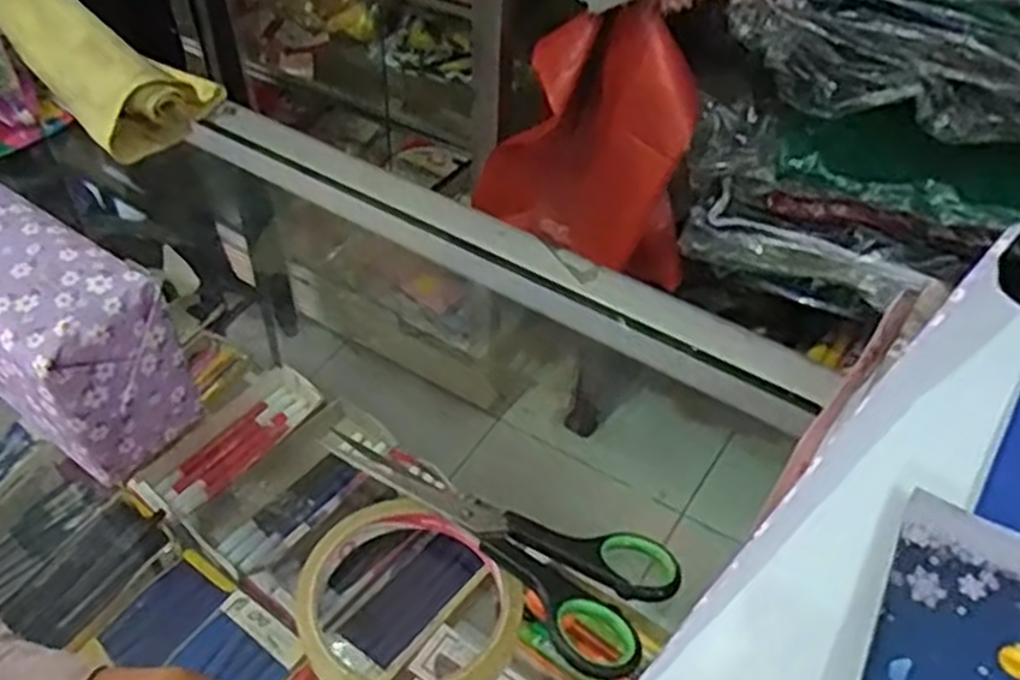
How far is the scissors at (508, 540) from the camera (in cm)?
36.2
